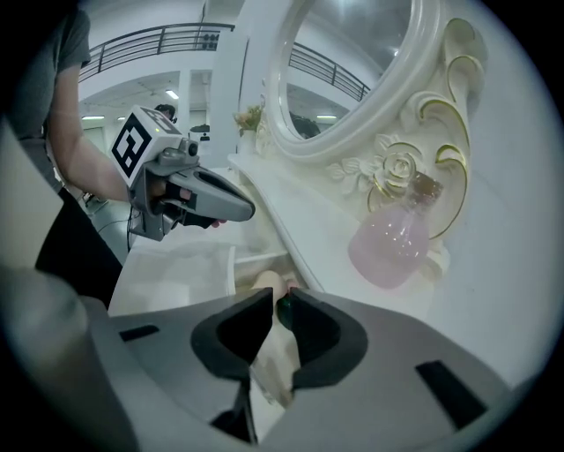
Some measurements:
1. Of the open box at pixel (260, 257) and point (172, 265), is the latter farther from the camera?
yep
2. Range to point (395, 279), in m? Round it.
0.10
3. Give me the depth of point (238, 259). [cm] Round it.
14
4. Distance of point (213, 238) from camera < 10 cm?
nope
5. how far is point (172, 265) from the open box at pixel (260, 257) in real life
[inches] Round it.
7
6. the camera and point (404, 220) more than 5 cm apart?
yep
